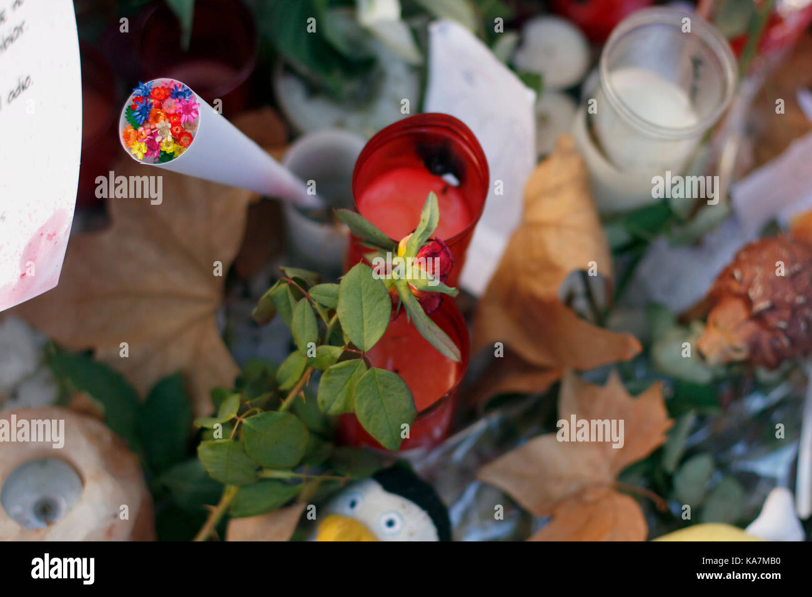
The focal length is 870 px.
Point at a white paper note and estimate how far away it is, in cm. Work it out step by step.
Location: (495, 132)
Endpoints: (461, 25), (483, 291)
Apparent size = √((483 − 461)² + (291 − 25)²) = 267 px
True size ≈ 13.5 cm
Depth = focal length × true size ÷ apparent size = 870 × 13.5 ÷ 267 = 44.0 cm
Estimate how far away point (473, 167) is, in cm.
36.4
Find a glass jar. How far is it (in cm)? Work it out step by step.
Location: (660, 89)
Endpoints: (628, 170), (691, 13)
Apparent size = √((691 − 628)² + (170 − 13)²) = 169 px
True size ≈ 9.1 cm
Depth = focal length × true size ÷ apparent size = 870 × 9.1 ÷ 169 = 46.8 cm
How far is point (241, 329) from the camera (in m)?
0.49
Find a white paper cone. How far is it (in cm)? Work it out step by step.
Location: (232, 158)
Endpoints: (124, 108), (321, 202)
Apparent size = √((321 − 124)² + (202 − 108)²) = 218 px
True size ≈ 9.0 cm
Depth = focal length × true size ÷ apparent size = 870 × 9.0 ÷ 218 = 35.9 cm
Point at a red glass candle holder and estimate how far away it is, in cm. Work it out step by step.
Location: (421, 173)
Endpoints: (350, 239), (480, 146)
Apparent size = √((480 − 350)² + (239 − 146)²) = 160 px
True size ≈ 6.8 cm
Depth = focal length × true size ÷ apparent size = 870 × 6.8 ÷ 160 = 37.0 cm
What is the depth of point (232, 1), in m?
0.47
